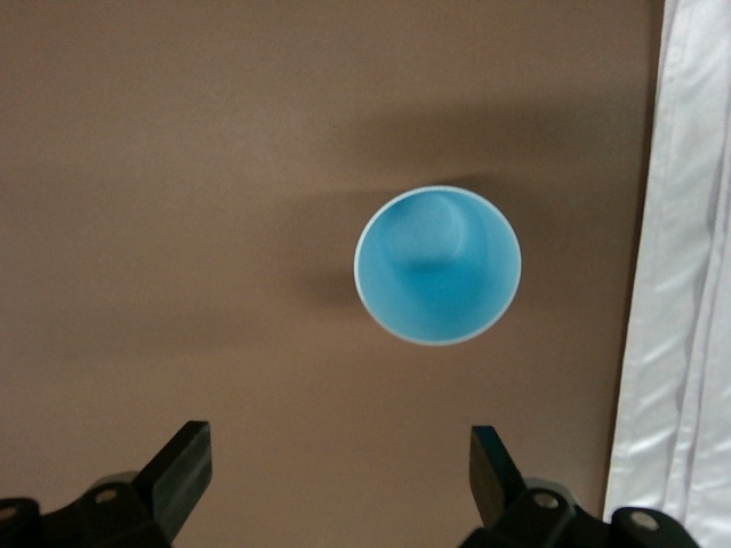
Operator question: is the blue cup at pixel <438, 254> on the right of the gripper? yes
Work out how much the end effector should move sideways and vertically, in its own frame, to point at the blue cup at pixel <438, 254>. right 0.055 metres; up 0.067 metres
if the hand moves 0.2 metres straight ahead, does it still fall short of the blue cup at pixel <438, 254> no
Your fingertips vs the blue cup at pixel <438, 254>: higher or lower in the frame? lower
